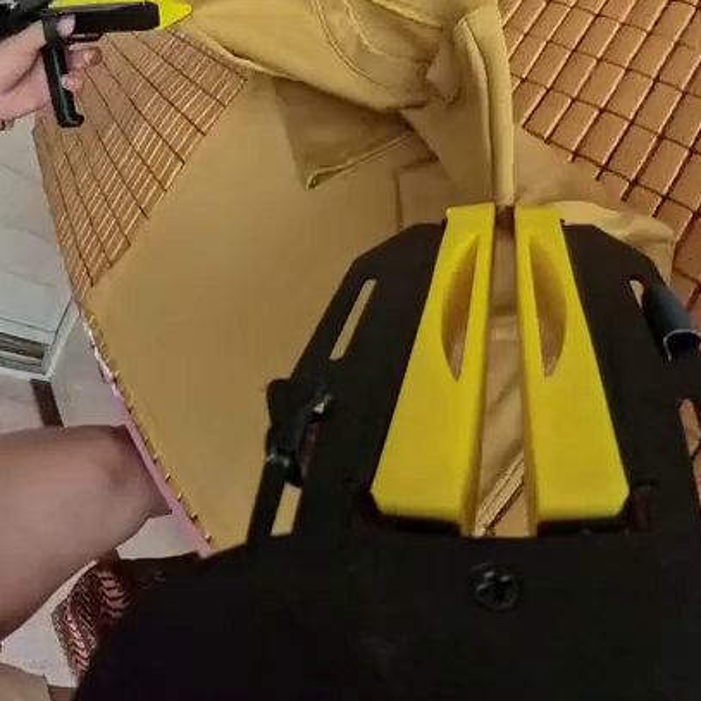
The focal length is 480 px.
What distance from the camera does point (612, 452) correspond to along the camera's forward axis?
2.49 inches

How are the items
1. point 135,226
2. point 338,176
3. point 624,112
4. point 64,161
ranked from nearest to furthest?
point 624,112
point 338,176
point 135,226
point 64,161

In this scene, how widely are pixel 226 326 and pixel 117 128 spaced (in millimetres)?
479

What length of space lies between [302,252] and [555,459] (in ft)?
1.279

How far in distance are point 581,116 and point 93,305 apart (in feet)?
2.092

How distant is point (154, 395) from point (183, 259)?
0.487ft

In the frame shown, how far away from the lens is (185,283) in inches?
20.56

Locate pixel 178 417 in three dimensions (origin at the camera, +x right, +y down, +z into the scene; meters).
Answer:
(-0.176, 0.073, 0.501)

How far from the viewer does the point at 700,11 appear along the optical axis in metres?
0.243

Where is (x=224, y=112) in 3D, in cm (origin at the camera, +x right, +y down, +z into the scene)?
(-16.6, -27.2, 54.4)

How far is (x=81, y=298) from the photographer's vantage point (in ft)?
2.194

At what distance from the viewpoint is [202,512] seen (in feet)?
1.545

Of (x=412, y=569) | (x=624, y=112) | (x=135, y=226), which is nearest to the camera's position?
(x=412, y=569)

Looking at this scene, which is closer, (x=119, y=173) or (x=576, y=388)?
(x=576, y=388)

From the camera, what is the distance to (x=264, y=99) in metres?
0.504

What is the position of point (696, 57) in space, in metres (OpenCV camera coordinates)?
(0.250, -0.210, 0.247)

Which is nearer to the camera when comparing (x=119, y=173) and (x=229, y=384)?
(x=229, y=384)

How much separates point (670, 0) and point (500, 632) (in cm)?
44.5

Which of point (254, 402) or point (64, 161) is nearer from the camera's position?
point (254, 402)

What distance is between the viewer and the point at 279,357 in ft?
1.416

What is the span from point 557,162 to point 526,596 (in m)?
0.332

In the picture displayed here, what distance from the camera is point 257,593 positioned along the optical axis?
58mm

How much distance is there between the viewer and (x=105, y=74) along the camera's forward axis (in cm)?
82.2
